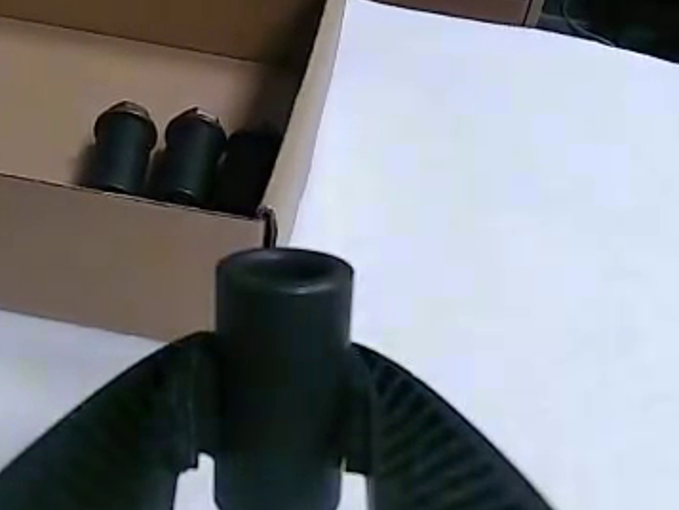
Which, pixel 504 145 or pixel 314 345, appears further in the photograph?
pixel 504 145

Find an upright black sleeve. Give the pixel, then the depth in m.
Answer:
(280, 391), 0.122 m

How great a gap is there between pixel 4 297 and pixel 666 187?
245mm

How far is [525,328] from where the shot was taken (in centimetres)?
27.4

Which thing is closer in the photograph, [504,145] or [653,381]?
[653,381]

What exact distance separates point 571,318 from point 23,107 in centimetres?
21.1

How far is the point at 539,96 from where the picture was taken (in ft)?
1.22

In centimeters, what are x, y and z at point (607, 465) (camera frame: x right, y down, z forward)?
(7.3, 5.7, 23.9)

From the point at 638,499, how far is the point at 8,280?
0.18 meters

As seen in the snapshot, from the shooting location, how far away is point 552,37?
1.332ft

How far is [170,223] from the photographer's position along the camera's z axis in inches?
8.57

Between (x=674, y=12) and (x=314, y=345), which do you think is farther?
(x=674, y=12)

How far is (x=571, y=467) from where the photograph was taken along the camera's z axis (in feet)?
0.78

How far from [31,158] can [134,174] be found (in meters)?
0.04

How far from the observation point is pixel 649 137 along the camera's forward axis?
0.36 metres

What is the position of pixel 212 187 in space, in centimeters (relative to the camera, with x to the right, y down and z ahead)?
(-4.2, -2.2, 28.0)

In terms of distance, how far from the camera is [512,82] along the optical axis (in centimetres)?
37.6

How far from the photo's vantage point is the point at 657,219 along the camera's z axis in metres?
0.32

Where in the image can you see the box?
(25, 225)
